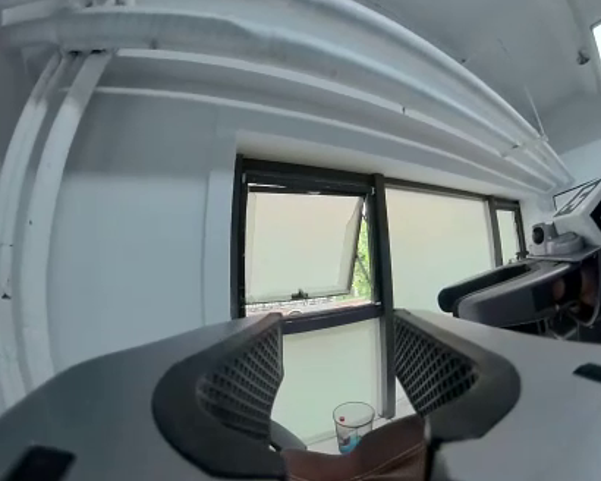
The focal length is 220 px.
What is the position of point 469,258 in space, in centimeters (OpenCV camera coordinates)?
(159.6, 22.2, 175.2)

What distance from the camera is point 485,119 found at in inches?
38.03

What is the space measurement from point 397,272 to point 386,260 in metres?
0.194

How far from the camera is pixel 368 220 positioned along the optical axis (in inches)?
56.52

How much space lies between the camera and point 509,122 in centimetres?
88.1

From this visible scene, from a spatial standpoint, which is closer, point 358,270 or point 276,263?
point 276,263

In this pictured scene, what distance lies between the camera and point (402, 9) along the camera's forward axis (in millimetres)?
1137

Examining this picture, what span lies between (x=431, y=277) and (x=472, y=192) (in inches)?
41.32

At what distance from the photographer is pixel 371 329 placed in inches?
54.32

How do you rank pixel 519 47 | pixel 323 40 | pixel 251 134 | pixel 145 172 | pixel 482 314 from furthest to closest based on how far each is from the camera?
pixel 519 47 > pixel 251 134 > pixel 145 172 > pixel 323 40 > pixel 482 314

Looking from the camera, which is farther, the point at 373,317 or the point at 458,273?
the point at 458,273

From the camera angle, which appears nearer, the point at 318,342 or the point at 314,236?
the point at 318,342

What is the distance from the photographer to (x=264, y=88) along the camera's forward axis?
91.2 centimetres

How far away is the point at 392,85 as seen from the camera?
785 mm

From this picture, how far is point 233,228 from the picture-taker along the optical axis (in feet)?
3.626

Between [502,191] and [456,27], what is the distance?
69.20 inches

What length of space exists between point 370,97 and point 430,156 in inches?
25.53

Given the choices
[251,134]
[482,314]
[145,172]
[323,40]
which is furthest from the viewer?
[251,134]

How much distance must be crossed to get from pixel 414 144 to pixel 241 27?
1157 millimetres

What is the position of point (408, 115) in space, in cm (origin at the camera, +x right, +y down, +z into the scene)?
(59.2, -70.1, 101.8)

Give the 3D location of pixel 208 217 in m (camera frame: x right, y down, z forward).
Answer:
(-0.349, -0.081, 0.830)

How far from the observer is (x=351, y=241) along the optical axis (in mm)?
1563

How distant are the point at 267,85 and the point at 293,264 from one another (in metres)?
1.046
